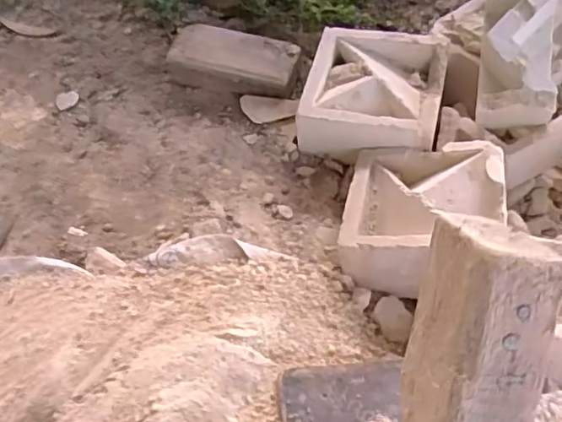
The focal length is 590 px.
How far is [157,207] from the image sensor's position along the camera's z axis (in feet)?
2.771

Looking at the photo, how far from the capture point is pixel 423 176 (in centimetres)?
83.2

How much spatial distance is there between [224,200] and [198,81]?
0.787 ft

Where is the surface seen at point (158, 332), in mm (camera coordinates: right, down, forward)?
(-140, 138, 673)

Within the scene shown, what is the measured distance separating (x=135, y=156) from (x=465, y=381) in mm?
693

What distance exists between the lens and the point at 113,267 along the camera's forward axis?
764mm

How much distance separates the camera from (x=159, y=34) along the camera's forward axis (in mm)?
1078

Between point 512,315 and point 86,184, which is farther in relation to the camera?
point 86,184

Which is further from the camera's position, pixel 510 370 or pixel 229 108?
pixel 229 108

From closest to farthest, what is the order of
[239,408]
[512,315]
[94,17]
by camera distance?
[512,315] → [239,408] → [94,17]

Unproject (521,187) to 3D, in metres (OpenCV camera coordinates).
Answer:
(0.359, -0.035, 0.880)

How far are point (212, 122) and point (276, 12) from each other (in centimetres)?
29.6

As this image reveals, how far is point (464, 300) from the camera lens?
323mm

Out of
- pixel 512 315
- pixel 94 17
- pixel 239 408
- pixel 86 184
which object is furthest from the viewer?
pixel 94 17

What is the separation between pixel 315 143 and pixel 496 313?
593 millimetres

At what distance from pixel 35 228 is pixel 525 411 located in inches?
27.66

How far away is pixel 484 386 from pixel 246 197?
583mm

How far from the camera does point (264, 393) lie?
0.642m

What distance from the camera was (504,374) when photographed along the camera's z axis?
313 mm

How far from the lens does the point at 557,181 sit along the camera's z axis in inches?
35.57

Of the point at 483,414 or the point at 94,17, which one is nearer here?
the point at 483,414

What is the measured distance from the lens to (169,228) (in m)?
0.823

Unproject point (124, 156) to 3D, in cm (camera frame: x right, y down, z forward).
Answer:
(-24.0, -8.3, 90.5)
